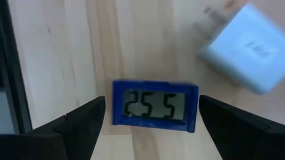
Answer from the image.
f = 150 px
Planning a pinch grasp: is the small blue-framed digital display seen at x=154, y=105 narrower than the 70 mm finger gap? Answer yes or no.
Yes.

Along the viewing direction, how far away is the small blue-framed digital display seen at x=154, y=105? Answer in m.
Approximately 0.109 m.

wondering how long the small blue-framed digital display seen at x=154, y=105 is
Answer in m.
Approximately 0.064 m.

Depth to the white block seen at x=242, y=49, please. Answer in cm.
Approximately 8.7 cm.

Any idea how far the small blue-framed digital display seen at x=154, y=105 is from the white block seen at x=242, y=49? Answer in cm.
Approximately 6.9 cm.

